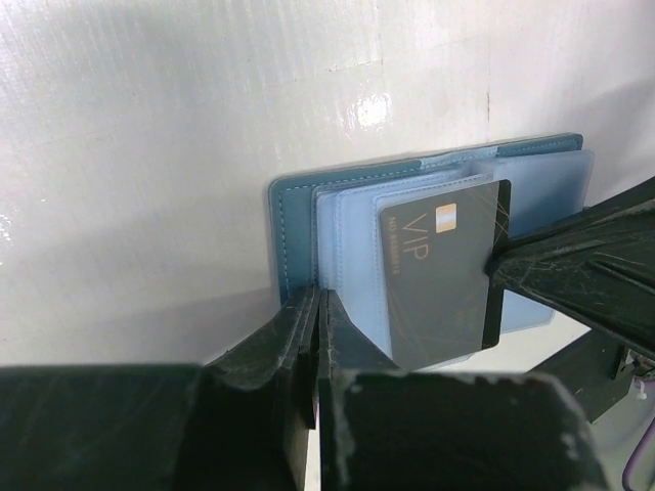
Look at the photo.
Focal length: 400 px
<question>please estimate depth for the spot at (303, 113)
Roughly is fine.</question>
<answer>Around 5 in.</answer>
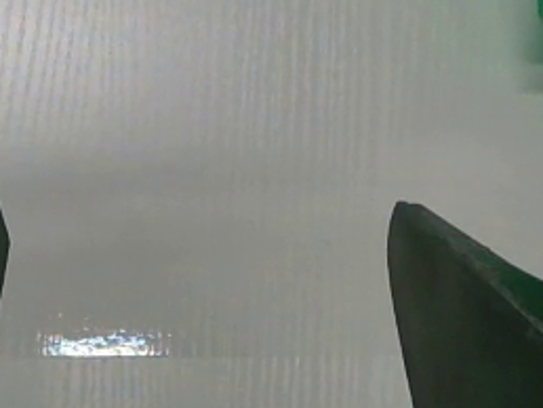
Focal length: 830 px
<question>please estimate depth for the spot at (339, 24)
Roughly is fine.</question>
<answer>Around 12 in.</answer>
